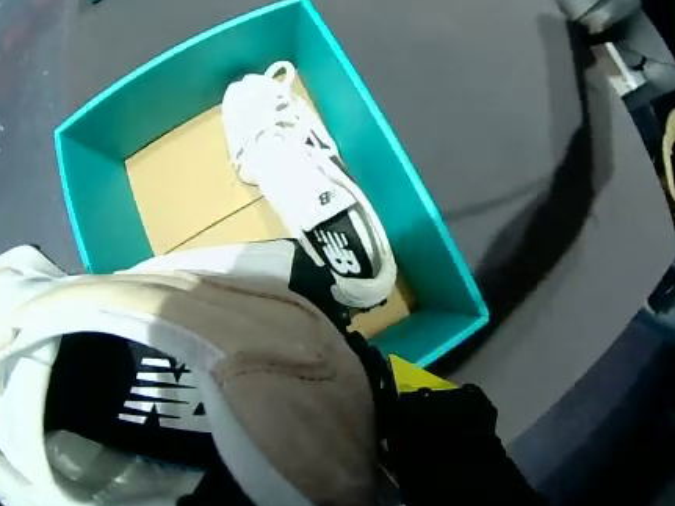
[INFO] depth to the box @ (173, 90): 0.29 meters.
[INFO] the shoe @ (284, 152) width estimate: 0.07 meters.
